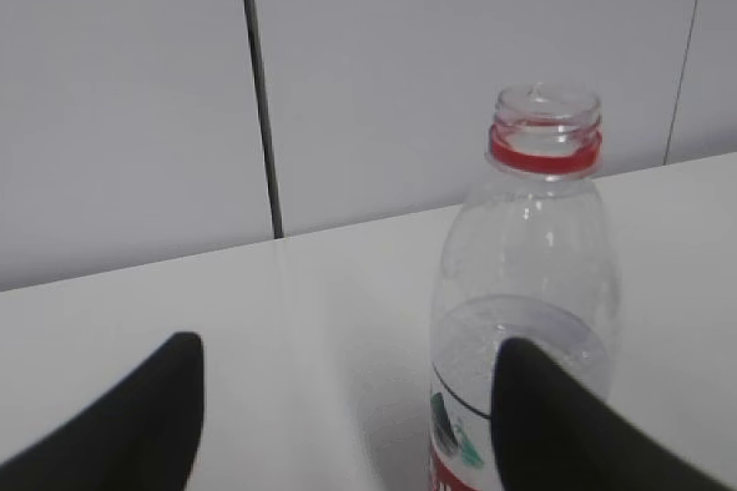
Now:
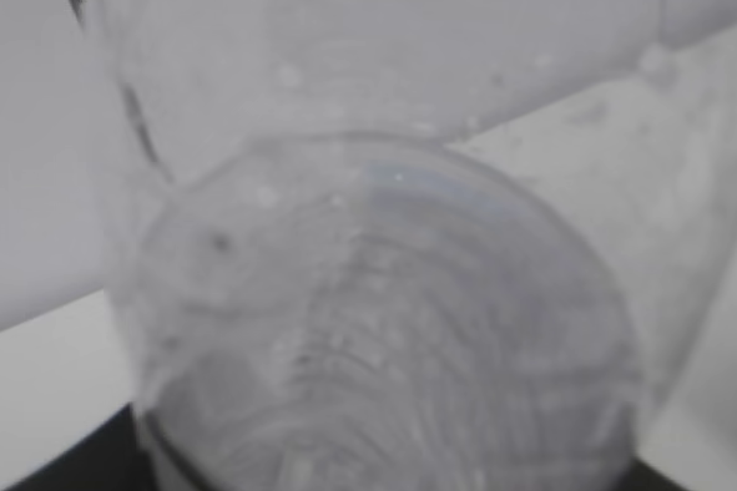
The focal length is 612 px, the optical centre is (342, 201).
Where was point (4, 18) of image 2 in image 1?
[208, 54]
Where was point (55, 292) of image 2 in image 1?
[186, 240]
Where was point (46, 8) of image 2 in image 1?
[236, 52]
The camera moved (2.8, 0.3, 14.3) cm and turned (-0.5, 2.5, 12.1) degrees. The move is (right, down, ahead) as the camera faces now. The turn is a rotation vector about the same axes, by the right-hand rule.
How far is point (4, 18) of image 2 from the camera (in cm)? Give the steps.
In image 1: (208, 54)
Lens distortion: small
Without the rotation = (208, 54) rotated by (0.5, -2.5, -12.1) degrees = (151, 81)
Parallax in x = 151 − 4 = 147 px
Pixels from centre = 151 − 342 = -191 px
Depth = (focal length × move right − pixels from centre × move ahead) ÷ parallax = (612 × 2.8 − (-191) × 14.3) ÷ 147 = (1713.6 − (-2731.3)) ÷ 147 = 4444.9 ÷ 147 = 30.2 cm
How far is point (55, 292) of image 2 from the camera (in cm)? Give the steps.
In image 1: (186, 240)
Lens distortion: small
Without the rotation = (186, 240) rotated by (0.5, -2.5, -12.1) degrees = (169, 270)
Parallax in x = 169 − 55 = 114 px
Pixels from centre = 169 − 342 = -173 px
Depth = (focal length × move right − pixels from centre × move ahead) ÷ parallax = (612 × 2.8 − (-173) × 14.3) ÷ 114 = (1713.6 − (-2473.9)) ÷ 114 = 4187.5 ÷ 114 = 36.7 cm
